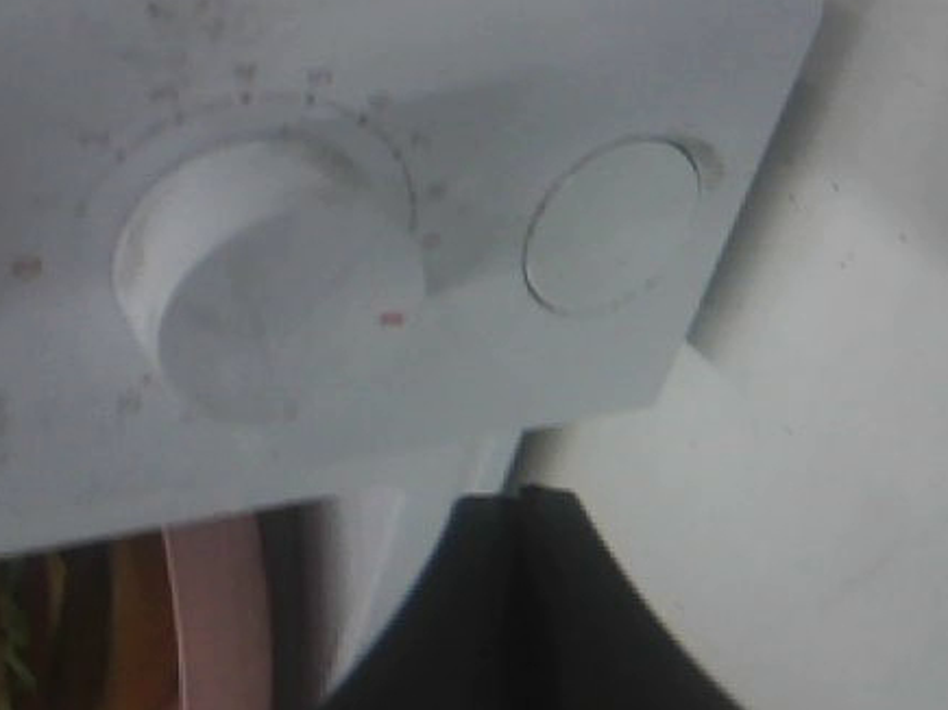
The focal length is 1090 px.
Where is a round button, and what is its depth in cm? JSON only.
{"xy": [613, 221], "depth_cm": 18.0}
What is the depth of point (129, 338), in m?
0.148
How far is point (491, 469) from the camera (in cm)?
20.8
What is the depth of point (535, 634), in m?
0.094
